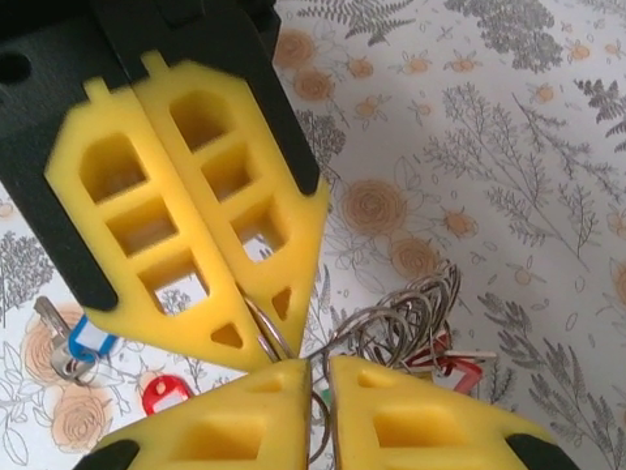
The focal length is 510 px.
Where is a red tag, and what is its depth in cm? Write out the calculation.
Pixel: (163, 392)
Edge pixels: (143, 401), (186, 382)
Size in the image = sqrt((186 - 143)^2 + (401 - 382)^2) = 47 px
Physical size ≈ 2.3 cm
Depth = focal length * physical size / size in the image = 510 * 2.3 / 47 = 25.0 cm
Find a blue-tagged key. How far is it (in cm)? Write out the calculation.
Pixel: (89, 344)
Edge pixels: (71, 331), (106, 354)
Size in the image = sqrt((106 - 71)^2 + (354 - 331)^2) = 42 px
Physical size ≈ 2.3 cm
Depth = focal length * physical size / size in the image = 510 * 2.3 / 42 = 27.9 cm
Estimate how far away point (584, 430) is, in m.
0.260
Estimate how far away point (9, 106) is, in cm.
8.7
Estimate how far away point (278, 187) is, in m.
0.102
